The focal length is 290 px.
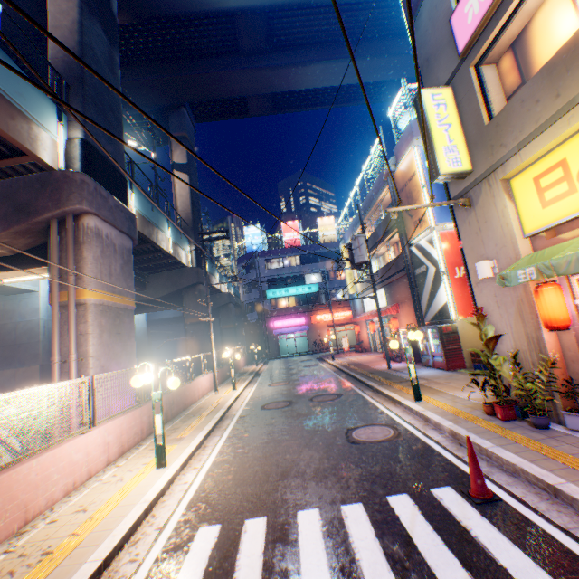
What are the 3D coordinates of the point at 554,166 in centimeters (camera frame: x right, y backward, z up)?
(500, -547, 233)

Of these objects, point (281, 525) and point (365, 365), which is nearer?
point (281, 525)

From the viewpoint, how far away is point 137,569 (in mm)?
3846

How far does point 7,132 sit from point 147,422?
9521 mm

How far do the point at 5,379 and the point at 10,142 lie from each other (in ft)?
56.0

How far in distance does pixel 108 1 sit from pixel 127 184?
9339 millimetres

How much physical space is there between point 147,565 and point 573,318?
8263 mm

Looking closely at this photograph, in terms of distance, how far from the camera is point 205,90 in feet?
81.7

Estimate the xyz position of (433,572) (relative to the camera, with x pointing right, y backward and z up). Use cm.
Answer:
(158, -318, -310)

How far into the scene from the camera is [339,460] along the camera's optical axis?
6.19 m

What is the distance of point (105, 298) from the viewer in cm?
1062

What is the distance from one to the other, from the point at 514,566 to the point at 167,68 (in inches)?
1245

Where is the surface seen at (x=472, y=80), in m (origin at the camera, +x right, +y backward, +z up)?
(4.46, -7.05, 5.10)

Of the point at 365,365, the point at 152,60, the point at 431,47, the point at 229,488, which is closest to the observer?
the point at 229,488

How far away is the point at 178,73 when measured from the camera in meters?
23.4

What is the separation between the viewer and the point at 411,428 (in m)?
7.47

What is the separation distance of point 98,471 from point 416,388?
349 inches

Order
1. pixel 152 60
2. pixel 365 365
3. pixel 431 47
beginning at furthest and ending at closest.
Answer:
pixel 152 60, pixel 365 365, pixel 431 47

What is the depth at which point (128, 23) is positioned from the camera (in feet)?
62.9

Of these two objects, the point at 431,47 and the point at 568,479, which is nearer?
the point at 568,479

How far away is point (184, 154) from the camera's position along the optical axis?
2608 cm

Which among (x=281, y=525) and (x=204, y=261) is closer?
(x=281, y=525)

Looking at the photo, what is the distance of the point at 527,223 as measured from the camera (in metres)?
6.19
